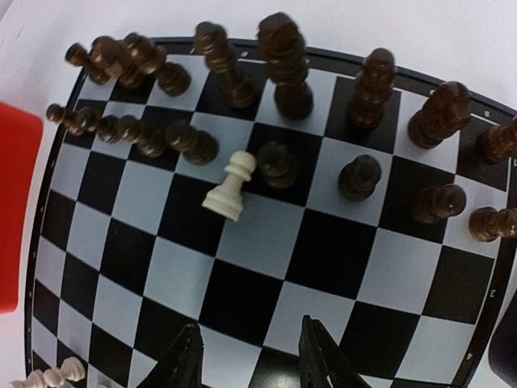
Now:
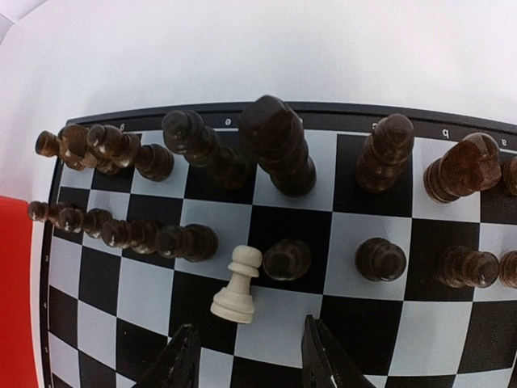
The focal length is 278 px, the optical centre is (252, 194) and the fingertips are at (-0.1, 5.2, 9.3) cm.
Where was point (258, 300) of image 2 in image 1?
[247, 204]
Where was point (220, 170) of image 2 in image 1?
[232, 84]
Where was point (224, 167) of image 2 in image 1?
[236, 82]
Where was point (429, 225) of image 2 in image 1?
[407, 165]
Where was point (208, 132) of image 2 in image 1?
[229, 46]
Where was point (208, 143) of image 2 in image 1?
[227, 53]
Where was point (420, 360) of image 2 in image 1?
[387, 292]
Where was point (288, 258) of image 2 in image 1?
[280, 155]
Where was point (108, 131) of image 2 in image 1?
[143, 38]
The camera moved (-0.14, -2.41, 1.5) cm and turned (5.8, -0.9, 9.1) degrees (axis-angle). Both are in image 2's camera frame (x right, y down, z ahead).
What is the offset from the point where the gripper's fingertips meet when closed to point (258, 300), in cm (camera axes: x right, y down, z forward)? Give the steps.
In image 1: (247, 204)
Lens distortion: small
With the camera's turn undone = (247, 204) rotated by (-5.8, 0.9, -9.1) degrees = (255, 233)
Disparity in y = 233 − 300 = -67 px
Pixels from centre = 233 − 194 = 39 px
Depth = (focal length × move down − pixels from centre × move ahead) ÷ disparity = (278 × (-2.41) − 39 × 1.5) ÷ (-67) = (-669.98 − 58.5) ÷ (-67) = -728.48 ÷ (-67) = 10.9 cm
Right of the camera = (x − centre x) × depth ÷ focal length = (258 − 252) × 10.9 ÷ 278 = 0.2 cm
Down from the camera = (y − centre y) × depth ÷ focal length = (300 − 194) × 10.9 ÷ 278 = 4.2 cm
Offset = (right, down, depth) − fingertips = (0.2, 4.2, 10.9) − (-0.1, 5.2, 9.3) = (0.3, -1.0, 1.6) cm
Between the fingers? no
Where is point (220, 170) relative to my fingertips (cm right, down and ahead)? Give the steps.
In image 1: (232, 84)
Lens distortion: too large to triangulate
Depth ≈ 9.9 cm
Right of the camera = (x − centre x) × depth ÷ focal length = (220 − 252) × 9.9 ÷ 278 = -1.1 cm
Down from the camera = (y − centre y) × depth ÷ focal length = (170 − 194) × 9.9 ÷ 278 = -0.9 cm
Offset = (right, down, depth) − fingertips = (-1.1, -0.9, 9.9) − (-0.1, 5.2, 9.3) = (-1.0, -6.1, 0.6) cm
Between the fingers? no
